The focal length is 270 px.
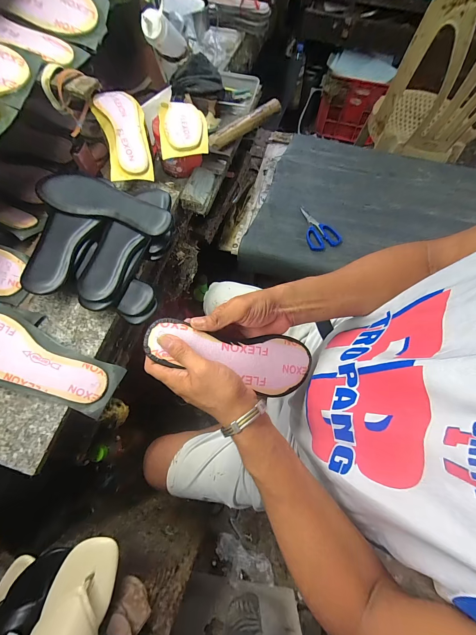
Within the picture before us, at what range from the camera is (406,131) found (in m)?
1.065

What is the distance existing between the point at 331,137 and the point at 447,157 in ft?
2.536

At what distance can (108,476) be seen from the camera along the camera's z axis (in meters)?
0.923

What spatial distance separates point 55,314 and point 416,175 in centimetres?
104.3

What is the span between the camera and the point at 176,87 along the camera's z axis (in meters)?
0.649

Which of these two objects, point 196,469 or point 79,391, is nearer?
point 79,391

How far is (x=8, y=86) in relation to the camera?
429 millimetres

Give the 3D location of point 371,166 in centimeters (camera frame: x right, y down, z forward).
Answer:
(41.7, -47.1, 85.2)

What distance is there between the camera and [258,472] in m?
0.297

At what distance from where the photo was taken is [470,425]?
19.1cm

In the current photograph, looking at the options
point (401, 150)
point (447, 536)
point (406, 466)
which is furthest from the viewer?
point (401, 150)

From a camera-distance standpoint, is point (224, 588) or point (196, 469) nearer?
point (196, 469)

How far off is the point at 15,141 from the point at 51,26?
0.226 m

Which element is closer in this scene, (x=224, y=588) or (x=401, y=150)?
(x=224, y=588)

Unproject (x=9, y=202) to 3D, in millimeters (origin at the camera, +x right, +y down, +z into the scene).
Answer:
(-478, -241, 570)

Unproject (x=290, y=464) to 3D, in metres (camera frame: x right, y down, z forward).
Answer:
(0.060, 0.167, 0.310)

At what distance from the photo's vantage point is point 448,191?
828mm

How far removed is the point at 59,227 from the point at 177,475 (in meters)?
0.524

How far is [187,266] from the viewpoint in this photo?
630mm

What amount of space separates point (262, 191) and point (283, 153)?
17.1cm

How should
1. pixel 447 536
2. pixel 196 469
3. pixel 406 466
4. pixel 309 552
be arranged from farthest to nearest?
pixel 196 469
pixel 309 552
pixel 406 466
pixel 447 536

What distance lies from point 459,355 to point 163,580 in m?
0.633

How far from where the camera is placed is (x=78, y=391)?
0.434 metres
